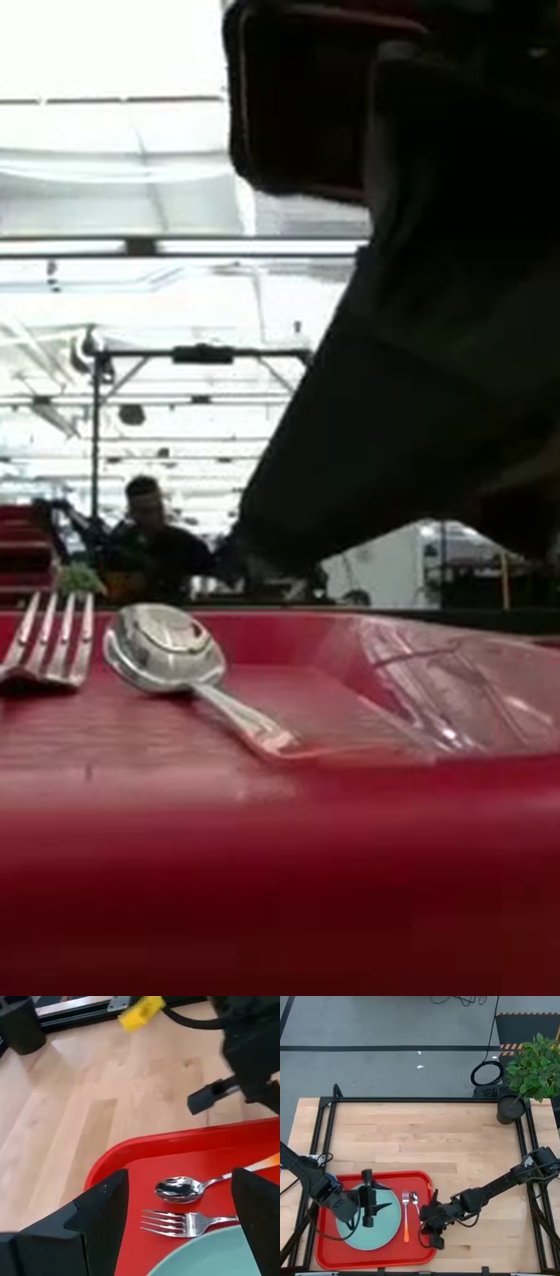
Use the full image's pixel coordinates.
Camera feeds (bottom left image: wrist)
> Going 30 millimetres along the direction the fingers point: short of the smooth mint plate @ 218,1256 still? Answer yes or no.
Yes
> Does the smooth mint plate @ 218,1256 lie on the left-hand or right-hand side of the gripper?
Right
